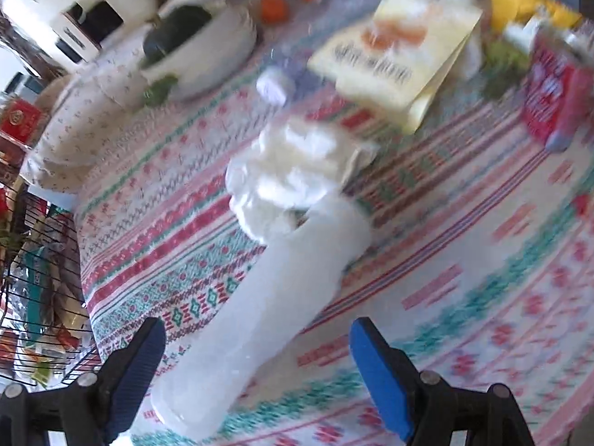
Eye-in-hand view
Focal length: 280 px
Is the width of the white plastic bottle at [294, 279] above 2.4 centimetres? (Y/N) Y.
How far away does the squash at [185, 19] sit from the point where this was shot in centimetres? 24.6
